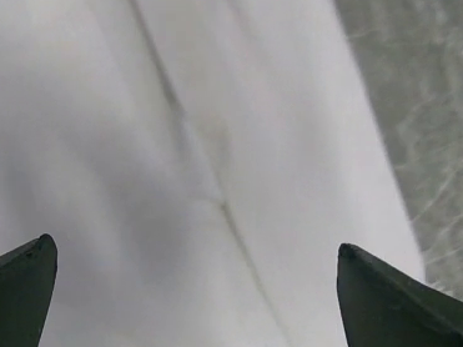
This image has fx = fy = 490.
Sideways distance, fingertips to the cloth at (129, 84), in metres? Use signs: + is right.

-0.035

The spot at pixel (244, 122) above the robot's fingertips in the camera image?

yes

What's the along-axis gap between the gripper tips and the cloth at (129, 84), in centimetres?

10.4

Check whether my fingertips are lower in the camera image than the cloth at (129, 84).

yes

